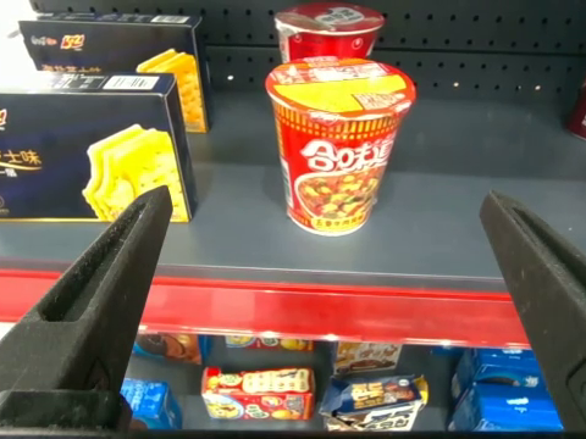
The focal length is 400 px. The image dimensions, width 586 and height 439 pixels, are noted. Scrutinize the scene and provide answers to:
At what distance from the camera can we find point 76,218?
0.944 ft

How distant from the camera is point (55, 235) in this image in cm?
27.7

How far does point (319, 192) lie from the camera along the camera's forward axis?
257 mm

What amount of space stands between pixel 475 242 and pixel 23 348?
0.276 metres

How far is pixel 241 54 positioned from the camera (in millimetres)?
438

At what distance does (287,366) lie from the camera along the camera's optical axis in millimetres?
616

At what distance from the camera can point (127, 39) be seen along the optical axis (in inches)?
13.03

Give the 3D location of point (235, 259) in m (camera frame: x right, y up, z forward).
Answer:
(-0.039, -0.027, 0.266)

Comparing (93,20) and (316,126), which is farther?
(93,20)

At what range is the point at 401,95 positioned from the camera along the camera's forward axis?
234 millimetres

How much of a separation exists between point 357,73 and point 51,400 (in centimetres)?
24.5

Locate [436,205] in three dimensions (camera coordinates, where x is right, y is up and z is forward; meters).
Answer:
(0.112, 0.011, 0.311)

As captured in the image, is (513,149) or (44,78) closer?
(44,78)

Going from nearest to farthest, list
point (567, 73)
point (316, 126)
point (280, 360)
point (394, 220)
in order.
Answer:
point (316, 126) < point (394, 220) < point (567, 73) < point (280, 360)

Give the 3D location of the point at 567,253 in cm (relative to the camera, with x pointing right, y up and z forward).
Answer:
(6.6, -0.8, 9.5)

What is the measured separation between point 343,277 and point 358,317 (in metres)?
0.029

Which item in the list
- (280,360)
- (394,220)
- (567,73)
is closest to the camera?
(394,220)

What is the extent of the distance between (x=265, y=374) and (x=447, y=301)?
1.141ft

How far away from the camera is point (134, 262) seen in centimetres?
9.8

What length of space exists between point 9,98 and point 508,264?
0.879 ft

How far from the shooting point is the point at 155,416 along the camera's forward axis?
482mm

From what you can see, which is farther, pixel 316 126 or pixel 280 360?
pixel 280 360

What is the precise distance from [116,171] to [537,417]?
51.1 cm
